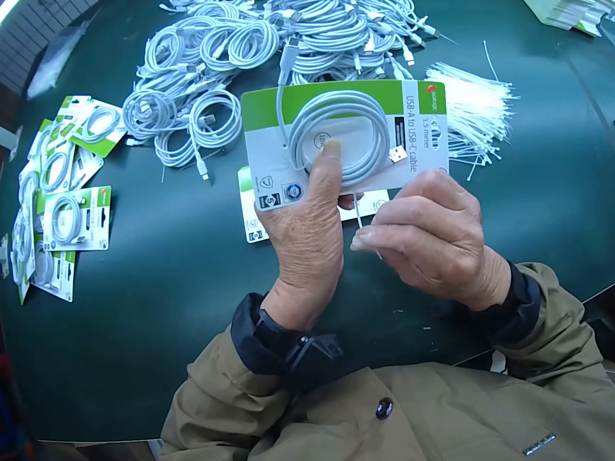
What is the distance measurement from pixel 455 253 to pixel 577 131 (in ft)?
1.449

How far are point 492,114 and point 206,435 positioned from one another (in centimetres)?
53.9

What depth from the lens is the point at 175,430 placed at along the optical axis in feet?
0.804

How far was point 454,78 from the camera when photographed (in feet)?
1.265

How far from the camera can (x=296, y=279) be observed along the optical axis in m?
0.253

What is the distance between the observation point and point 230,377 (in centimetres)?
26.4

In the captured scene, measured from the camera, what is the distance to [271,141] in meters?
0.241

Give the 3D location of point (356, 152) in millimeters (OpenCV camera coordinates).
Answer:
(39, -66, 252)

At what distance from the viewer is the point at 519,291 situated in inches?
9.52

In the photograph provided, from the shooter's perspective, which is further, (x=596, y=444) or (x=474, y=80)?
(x=474, y=80)

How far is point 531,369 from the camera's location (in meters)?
0.269

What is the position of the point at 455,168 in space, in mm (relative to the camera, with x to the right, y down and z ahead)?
(195, -89, 374)

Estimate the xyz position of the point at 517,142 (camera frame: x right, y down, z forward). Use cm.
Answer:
(30.5, -14.6, 36.7)

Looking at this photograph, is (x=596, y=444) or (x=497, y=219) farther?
(x=497, y=219)

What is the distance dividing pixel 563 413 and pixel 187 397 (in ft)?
1.237

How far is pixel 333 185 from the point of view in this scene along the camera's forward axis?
0.237 metres

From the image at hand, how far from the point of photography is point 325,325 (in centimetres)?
36.3

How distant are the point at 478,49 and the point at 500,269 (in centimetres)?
40.7

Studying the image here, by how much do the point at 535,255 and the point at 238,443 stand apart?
44.7cm

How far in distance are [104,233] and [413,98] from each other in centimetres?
46.3
